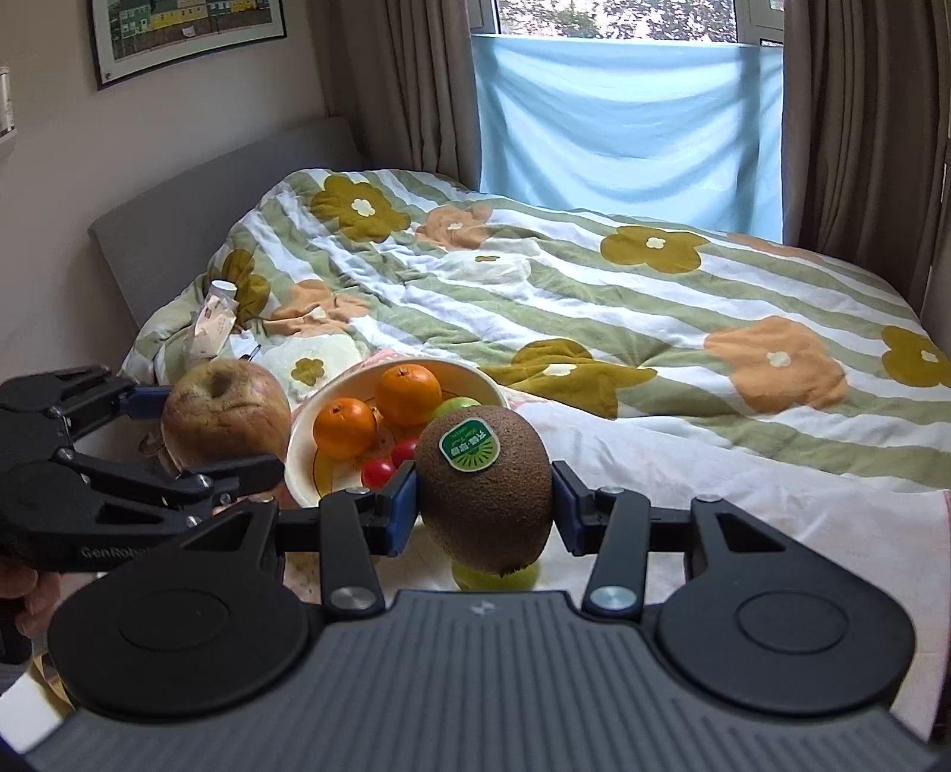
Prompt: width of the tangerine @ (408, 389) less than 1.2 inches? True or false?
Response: False

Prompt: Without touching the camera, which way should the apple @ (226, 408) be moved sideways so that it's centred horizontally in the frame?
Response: Right

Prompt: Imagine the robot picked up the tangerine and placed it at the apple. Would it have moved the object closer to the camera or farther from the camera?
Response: Closer

